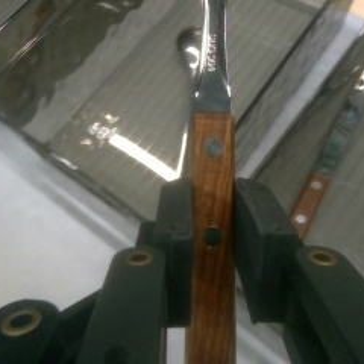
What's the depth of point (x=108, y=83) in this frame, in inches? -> About 11.7 inches
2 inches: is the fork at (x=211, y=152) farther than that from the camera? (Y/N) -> Y
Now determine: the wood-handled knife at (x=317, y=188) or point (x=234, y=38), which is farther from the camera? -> Point (x=234, y=38)
